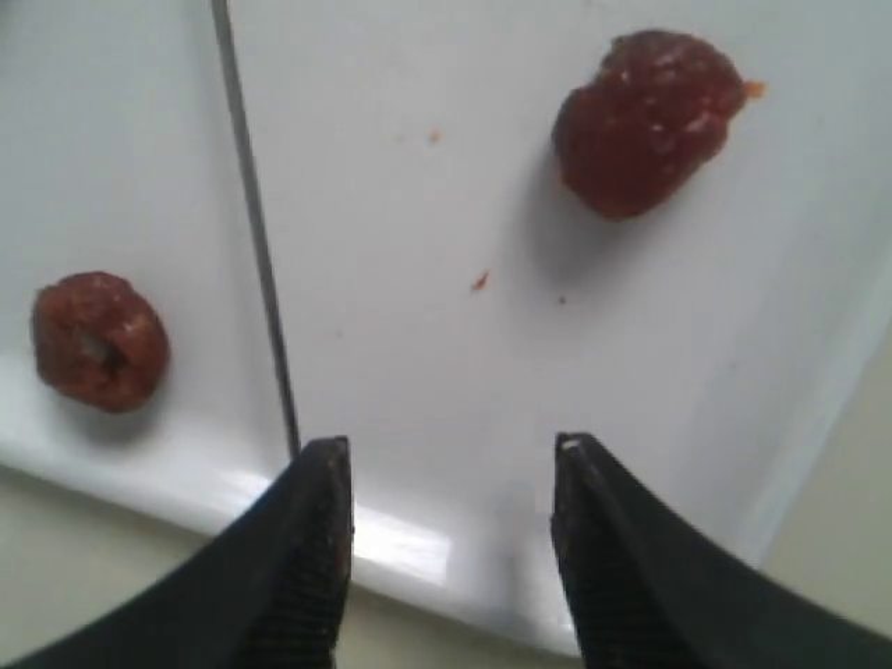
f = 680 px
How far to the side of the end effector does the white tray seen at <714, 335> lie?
4.9 centimetres right, roughly.
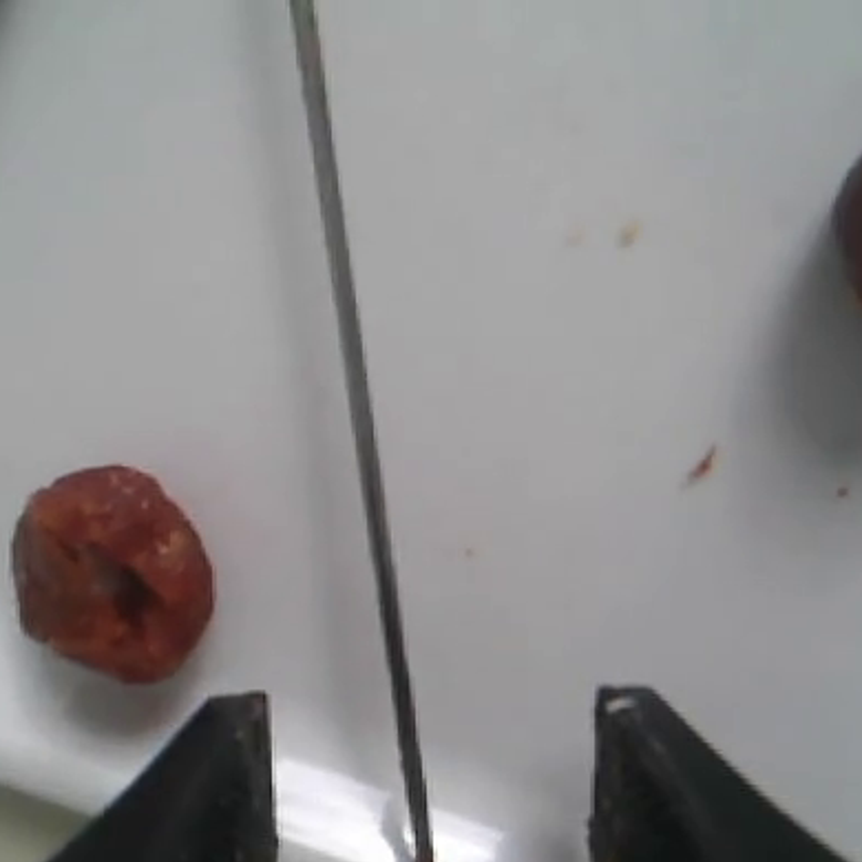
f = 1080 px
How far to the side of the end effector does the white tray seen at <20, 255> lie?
5.0 centimetres left, roughly.
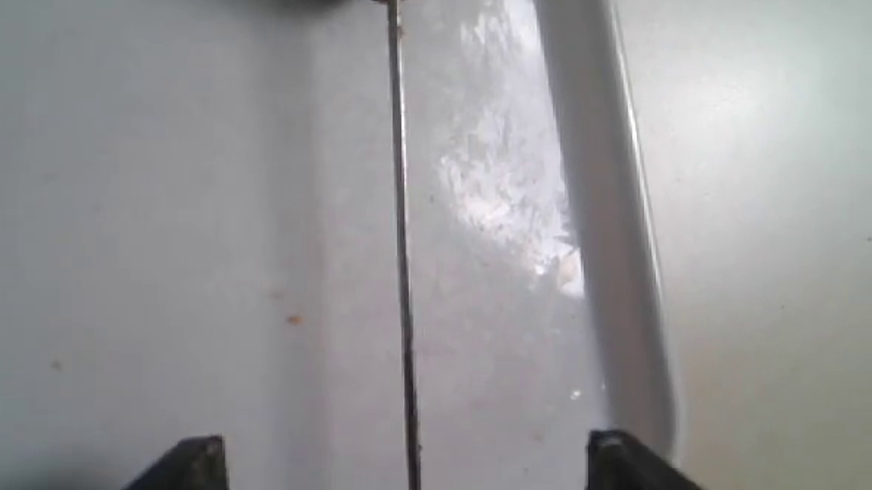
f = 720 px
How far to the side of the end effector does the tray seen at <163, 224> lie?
4.3 centimetres left, roughly.
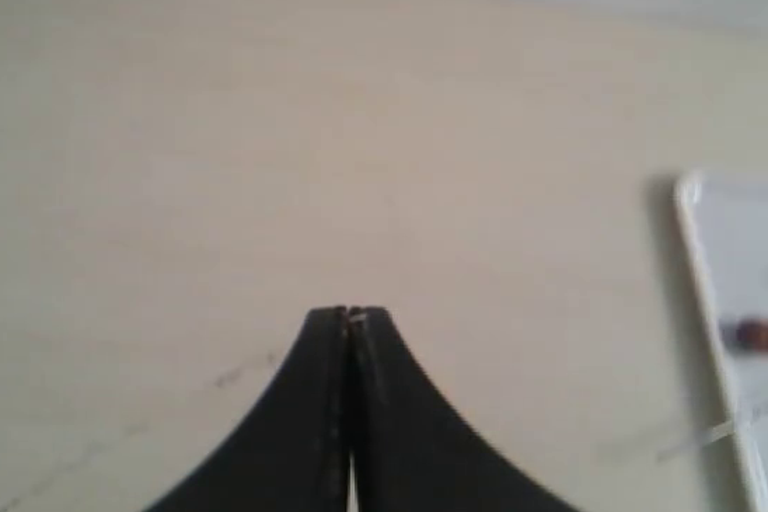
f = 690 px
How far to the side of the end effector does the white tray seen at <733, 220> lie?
26.1 centimetres right, roughly.
